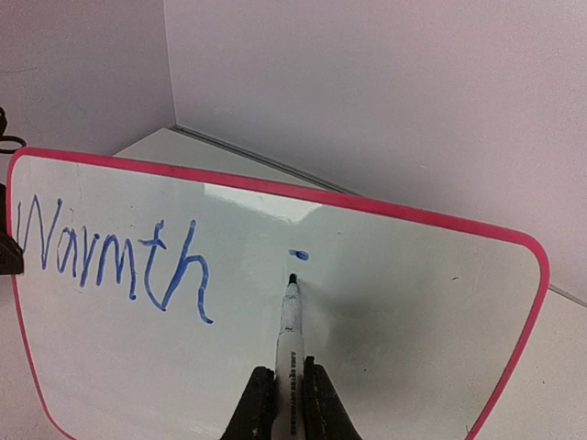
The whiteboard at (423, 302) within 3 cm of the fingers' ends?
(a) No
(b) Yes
a

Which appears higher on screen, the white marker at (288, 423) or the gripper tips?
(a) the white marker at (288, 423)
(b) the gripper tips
b

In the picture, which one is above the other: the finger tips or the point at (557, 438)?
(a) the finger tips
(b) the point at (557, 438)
a

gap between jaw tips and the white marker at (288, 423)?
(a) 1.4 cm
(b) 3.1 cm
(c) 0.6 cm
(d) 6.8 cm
b

